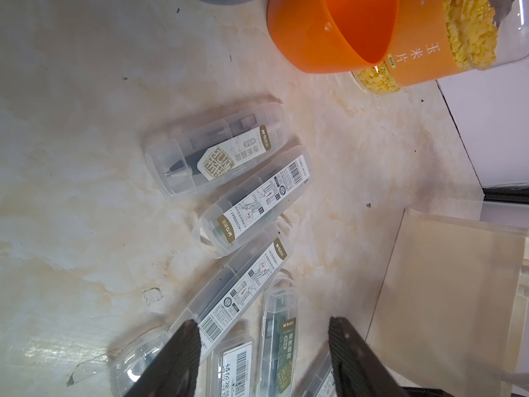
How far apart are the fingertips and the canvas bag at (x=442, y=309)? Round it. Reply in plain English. 14 inches in a straight line.
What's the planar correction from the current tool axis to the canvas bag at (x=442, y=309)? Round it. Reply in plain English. Move 10 inches to the right and 8 inches down.
